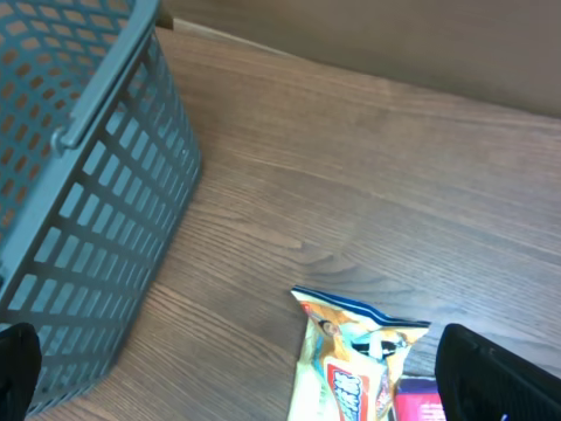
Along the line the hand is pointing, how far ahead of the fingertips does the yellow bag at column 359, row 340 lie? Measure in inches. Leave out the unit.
7.6
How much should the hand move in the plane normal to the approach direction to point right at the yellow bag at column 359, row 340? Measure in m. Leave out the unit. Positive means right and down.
(+0.120, +0.192)
